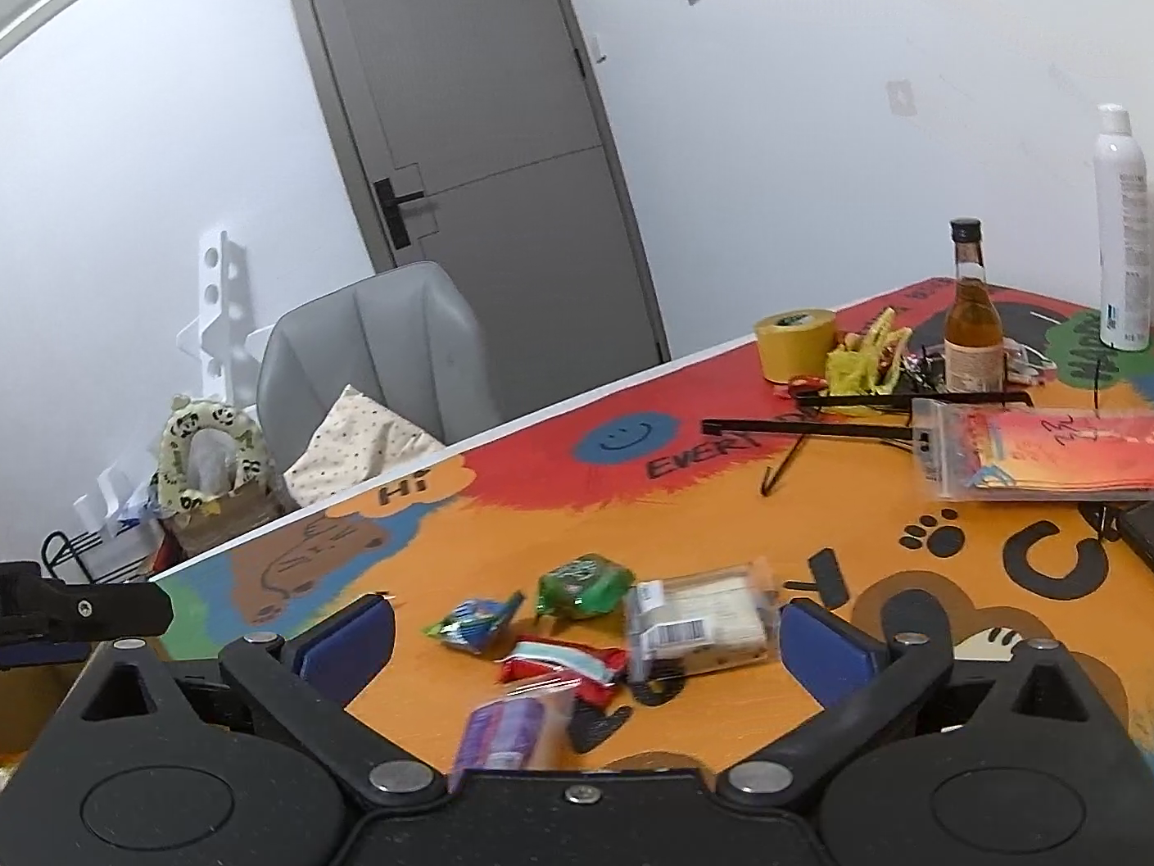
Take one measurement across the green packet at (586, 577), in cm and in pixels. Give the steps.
True size ≈ 3.6 cm
Edge pixels: (586, 554), (586, 618)
Size in pixels = 618 - 554 = 64 px
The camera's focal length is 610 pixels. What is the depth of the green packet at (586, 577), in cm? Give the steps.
Distance = focal length * true size / size in pixels = 610 * 3.6 / 64 = 34.3 cm
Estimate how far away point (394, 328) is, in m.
1.114
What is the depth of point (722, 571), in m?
0.310
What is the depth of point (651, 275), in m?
2.078
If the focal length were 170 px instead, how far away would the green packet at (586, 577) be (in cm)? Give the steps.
Distance = focal length * true size / size in pixels = 170 * 3.6 / 64 = 9.6 cm
